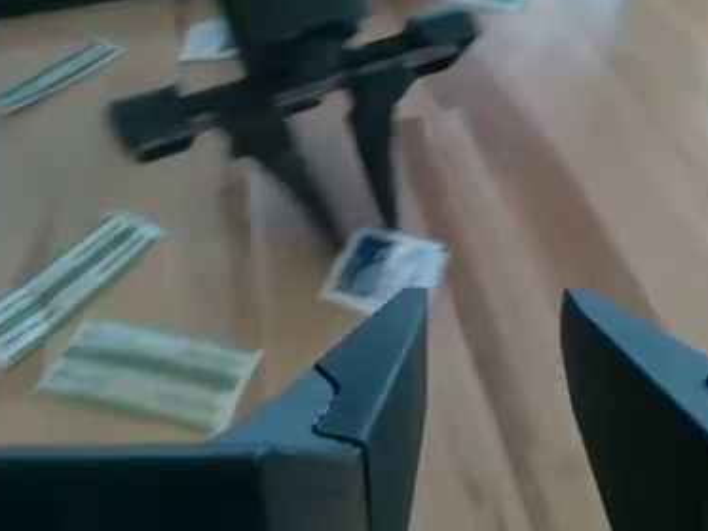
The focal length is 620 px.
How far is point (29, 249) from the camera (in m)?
0.32
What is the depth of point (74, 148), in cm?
37.0
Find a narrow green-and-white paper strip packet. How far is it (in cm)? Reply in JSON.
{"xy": [143, 372], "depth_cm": 26.5}
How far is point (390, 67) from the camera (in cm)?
31.8
